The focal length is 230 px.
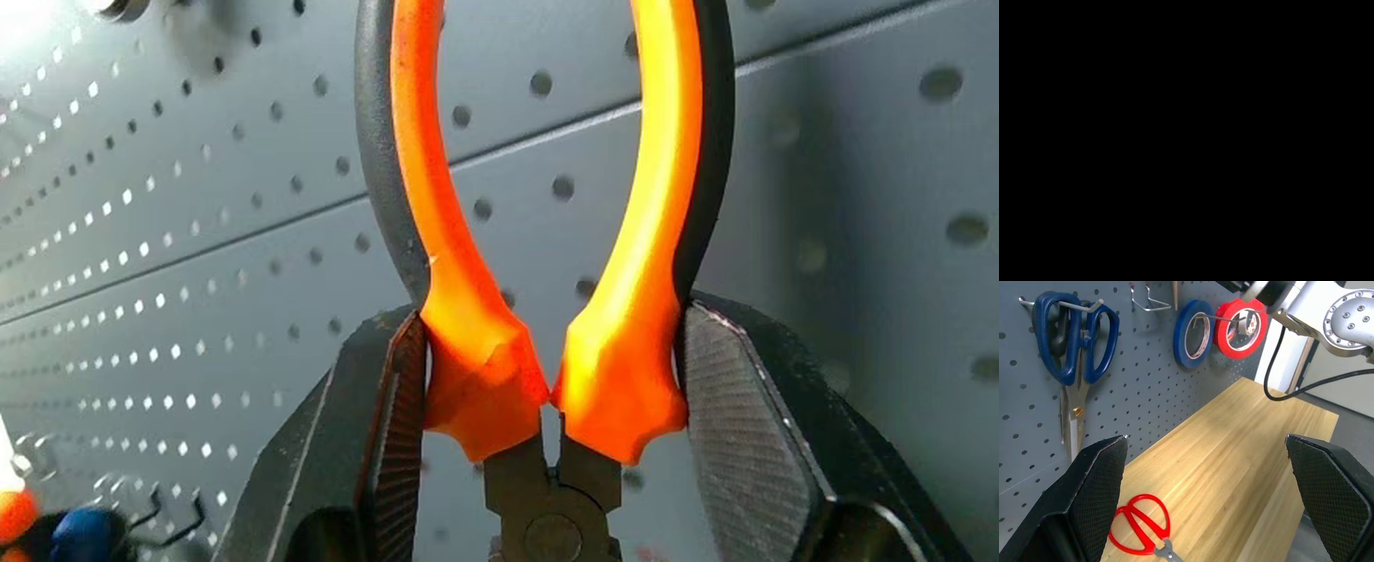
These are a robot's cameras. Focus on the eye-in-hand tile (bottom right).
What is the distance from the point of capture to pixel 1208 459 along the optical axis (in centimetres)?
43.4

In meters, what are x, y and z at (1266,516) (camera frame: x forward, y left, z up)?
(0.355, -0.124, -0.146)

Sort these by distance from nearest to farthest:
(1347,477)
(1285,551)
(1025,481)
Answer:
(1347,477) → (1025,481) → (1285,551)

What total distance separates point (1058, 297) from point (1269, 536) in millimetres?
378

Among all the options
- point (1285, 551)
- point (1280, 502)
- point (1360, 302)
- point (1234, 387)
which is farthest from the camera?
point (1234, 387)

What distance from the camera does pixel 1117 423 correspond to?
34.1 cm

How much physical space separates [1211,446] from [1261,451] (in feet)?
0.333

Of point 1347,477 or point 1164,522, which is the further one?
point 1164,522

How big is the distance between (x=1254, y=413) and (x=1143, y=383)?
1.054 ft

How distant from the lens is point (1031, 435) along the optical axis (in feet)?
0.795

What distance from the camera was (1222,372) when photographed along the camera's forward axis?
56.9cm

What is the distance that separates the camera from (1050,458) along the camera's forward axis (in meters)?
0.275

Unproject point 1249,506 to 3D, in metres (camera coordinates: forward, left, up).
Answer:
(0.365, -0.101, -0.135)

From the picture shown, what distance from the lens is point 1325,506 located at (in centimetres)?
7.5

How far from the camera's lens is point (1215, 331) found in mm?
428

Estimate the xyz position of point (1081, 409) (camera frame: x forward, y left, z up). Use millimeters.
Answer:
(255, 117, 14)

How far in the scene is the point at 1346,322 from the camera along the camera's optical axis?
9.09 inches

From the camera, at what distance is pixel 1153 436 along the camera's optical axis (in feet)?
1.441

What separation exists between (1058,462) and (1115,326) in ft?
0.591

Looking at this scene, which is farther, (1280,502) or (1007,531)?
(1280,502)

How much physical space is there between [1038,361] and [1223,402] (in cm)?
44.1

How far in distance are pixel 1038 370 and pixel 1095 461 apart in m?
0.192

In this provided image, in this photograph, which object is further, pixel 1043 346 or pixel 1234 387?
pixel 1234 387
